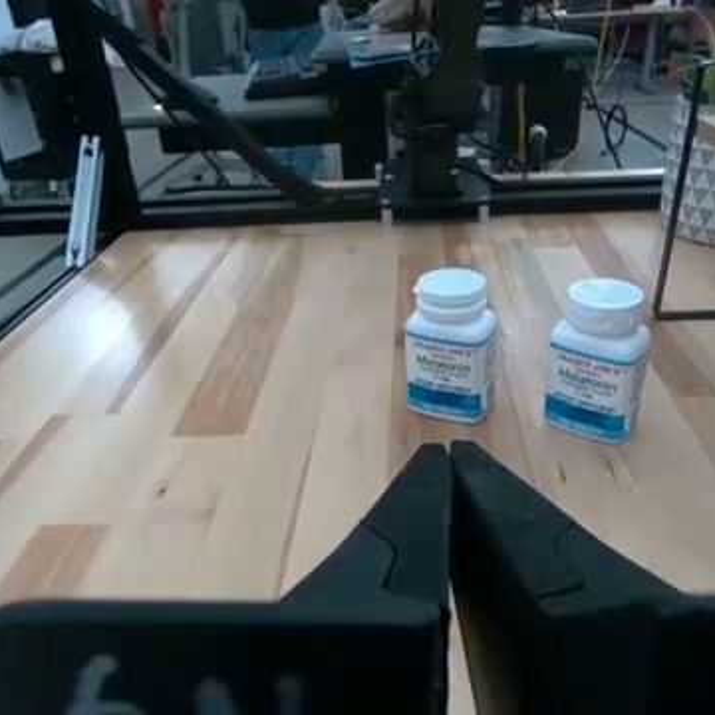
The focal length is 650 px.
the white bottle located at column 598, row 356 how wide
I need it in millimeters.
51
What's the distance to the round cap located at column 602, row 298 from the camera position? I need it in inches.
13.3
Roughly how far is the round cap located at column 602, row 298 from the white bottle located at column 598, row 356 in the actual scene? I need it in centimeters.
3.0
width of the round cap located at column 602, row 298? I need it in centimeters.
3.6
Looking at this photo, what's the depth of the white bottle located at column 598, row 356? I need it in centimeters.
34.0
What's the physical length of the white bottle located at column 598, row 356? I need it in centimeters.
8.9
